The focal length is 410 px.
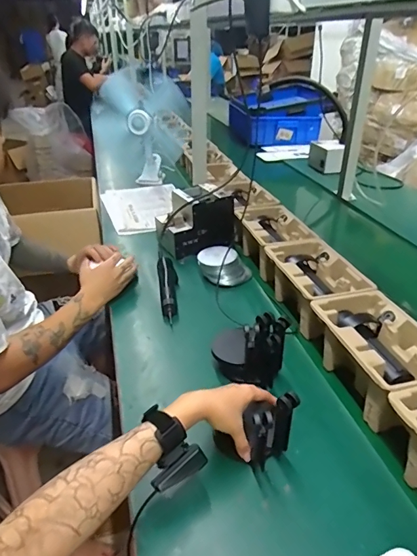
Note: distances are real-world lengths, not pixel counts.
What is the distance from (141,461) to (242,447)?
6.06 inches

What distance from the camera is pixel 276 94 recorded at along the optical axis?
2574mm

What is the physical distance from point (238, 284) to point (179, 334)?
0.686 ft

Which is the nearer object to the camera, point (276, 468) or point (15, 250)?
point (276, 468)

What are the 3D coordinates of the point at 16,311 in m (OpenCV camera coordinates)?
(-0.408, 0.070, 0.876)

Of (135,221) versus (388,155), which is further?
(388,155)

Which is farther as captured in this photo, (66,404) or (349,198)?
(349,198)

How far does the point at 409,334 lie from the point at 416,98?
6.256ft

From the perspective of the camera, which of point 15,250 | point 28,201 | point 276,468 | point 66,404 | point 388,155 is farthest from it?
point 388,155

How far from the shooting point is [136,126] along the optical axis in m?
1.512

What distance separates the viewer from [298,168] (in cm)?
186.4

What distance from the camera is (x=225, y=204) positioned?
107.8 cm

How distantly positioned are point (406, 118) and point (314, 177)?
81.6 cm

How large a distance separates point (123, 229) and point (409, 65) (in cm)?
178.0

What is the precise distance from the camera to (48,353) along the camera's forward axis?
80.2 cm

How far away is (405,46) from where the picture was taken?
2.086 meters

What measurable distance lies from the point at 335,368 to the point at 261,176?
1.431 meters

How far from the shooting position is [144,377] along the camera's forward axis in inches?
28.51

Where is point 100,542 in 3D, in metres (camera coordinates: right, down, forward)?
(-0.301, 0.738, 1.149)

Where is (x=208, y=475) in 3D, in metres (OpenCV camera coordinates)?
(0.000, 0.284, 0.593)

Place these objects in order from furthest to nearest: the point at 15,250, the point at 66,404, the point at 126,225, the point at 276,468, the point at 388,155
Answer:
1. the point at 388,155
2. the point at 126,225
3. the point at 15,250
4. the point at 66,404
5. the point at 276,468

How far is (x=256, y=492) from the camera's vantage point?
1.773 feet

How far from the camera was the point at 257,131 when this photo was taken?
6.941 feet
